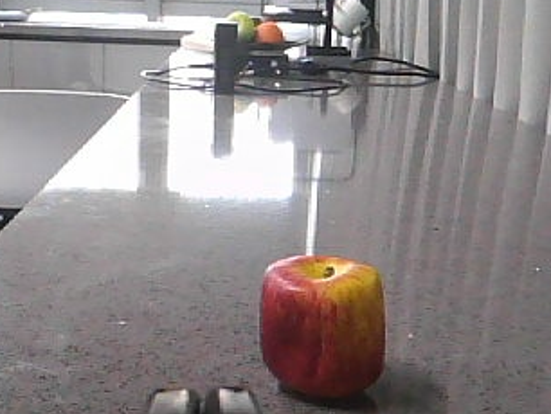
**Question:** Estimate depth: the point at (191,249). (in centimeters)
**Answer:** Roughly 69.1 centimeters

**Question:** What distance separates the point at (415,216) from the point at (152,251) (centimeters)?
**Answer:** Roughly 26.4 centimeters

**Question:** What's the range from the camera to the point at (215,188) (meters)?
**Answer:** Roughly 0.908 meters

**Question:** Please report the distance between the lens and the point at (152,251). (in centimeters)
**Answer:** Roughly 68.0 centimeters

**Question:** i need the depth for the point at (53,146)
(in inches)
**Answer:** Roughly 98.7 inches

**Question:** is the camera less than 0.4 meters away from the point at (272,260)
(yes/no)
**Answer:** No

